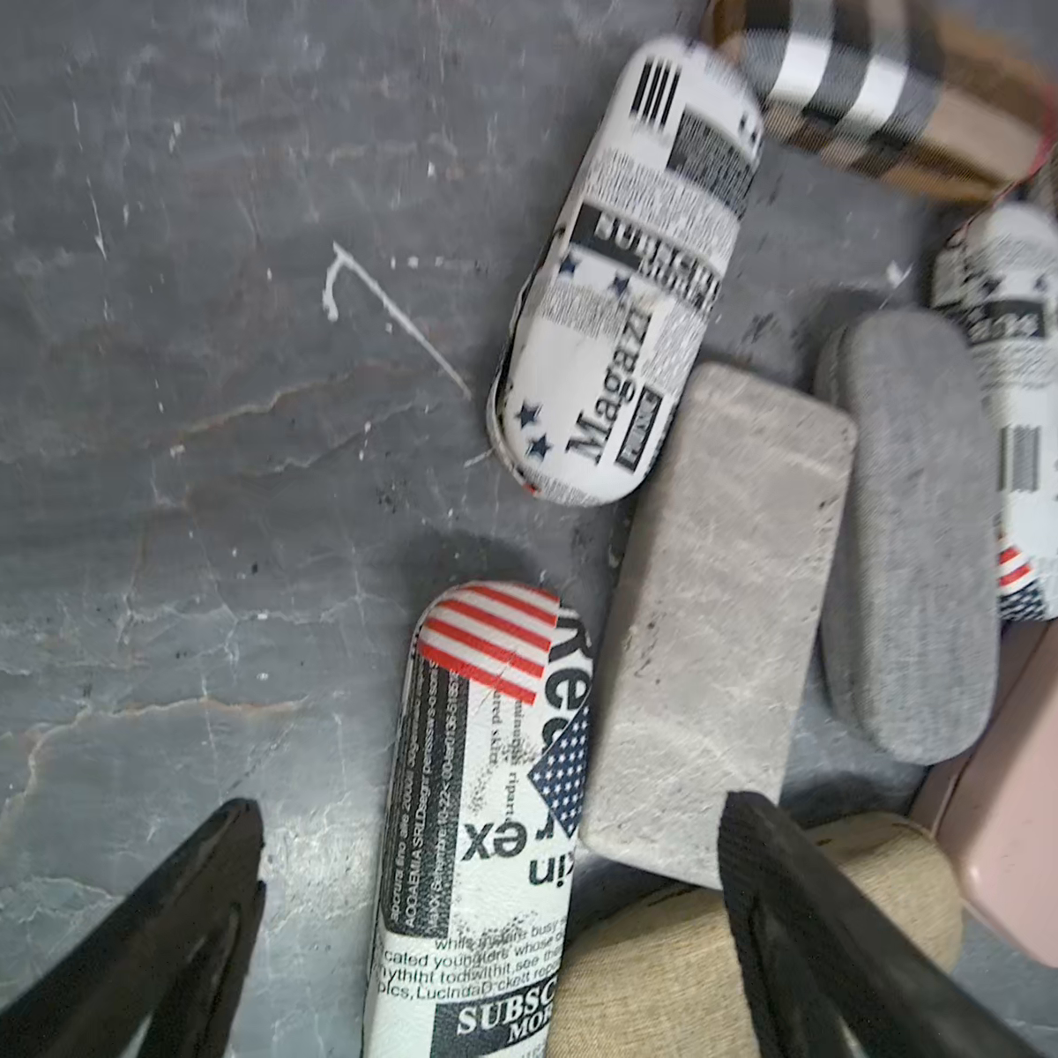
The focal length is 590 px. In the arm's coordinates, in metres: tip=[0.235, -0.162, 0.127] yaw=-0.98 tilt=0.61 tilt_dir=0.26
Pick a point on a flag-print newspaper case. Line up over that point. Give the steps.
Flag-print newspaper case: at (488, 773)
Where the gripper would land: (432, 718)
Gap right in the picture ≈ 0.016 m
Gap up in the picture ≈ -0.016 m
Picture right, in the arm's axes = (cos(yaw), sin(yaw)) = (cos(-0.98), sin(-0.98)) = (0.557, -0.830)
Picture up, in the arm's axes = (-sin(yaw), cos(yaw)) = (0.830, 0.557)
Move = gap right × picture right + gap up × picture up = 0.016 × (0.557, -0.830) + (-0.016) × (0.830, 0.557) = (-0.004, -0.022) m
Target = tip + move = (0.235, -0.162) + (-0.004, -0.022) = (0.231, -0.184) m
Distance to move = √((-0.004)² + (-0.022)²) = 0.022 m
Lined up before moving (within 0.02 m)? 0.022 ≥ 0.02, so no
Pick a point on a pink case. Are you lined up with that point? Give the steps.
Pink case: at (1034, 809)
Where the gripper would land: (432, 718)
Gap right in the picture ≈ 0.230 m
Gap up in the picture ≈ -0.045 m
Picture right, in the arm's axes = (cos(yaw), sin(yaw)) = (cos(-0.98), sin(-0.98)) = (0.557, -0.830)
Picture up, in the arm's axes = (-sin(yaw), cos(yaw)) = (0.830, 0.557)
Move = gap right × picture right + gap up × picture up = 0.230 × (0.557, -0.830) + (-0.045) × (0.830, 0.557) = (0.091, -0.216) m
Target = tip + move = (0.235, -0.162) + (0.091, -0.216) = (0.326, -0.378) m
Distance to move = √(0.091² + (-0.216)²) = 0.234 m
Lined up (within 0.02 m)? 0.234 ≥ 0.02, so no
